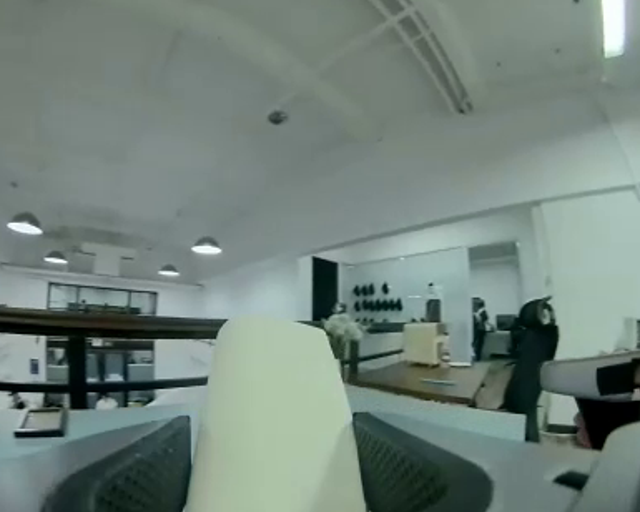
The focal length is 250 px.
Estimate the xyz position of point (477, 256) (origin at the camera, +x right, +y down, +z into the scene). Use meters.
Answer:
(2.894, -0.050, 4.428)

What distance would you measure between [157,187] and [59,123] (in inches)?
70.67

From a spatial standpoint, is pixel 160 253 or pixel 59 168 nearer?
pixel 59 168

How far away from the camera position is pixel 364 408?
705mm

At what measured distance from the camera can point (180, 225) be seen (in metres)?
4.83

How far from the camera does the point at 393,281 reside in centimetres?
490.4

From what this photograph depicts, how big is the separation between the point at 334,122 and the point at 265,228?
2181 mm

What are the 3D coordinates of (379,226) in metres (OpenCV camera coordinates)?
(0.744, -0.366, 3.191)

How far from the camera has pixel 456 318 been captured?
405.6 centimetres

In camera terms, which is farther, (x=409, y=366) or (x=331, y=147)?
(x=331, y=147)

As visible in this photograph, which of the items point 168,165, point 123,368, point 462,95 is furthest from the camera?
point 123,368

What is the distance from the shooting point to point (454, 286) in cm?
418.1

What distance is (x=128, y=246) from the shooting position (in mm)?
4793

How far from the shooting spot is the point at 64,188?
2.84 metres

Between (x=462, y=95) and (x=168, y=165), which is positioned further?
(x=168, y=165)

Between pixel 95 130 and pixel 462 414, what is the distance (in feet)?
13.56

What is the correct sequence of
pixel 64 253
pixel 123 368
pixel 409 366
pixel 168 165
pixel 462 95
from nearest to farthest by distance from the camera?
pixel 409 366 < pixel 462 95 < pixel 168 165 < pixel 64 253 < pixel 123 368

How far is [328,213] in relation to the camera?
3.71m

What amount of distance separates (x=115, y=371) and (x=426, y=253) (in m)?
7.60

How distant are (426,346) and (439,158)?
2223 millimetres

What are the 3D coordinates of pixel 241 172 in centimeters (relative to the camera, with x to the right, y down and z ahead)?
(-118.6, -135.4, 380.1)

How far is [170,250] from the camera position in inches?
220.19

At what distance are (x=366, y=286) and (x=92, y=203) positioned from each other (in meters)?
5.57
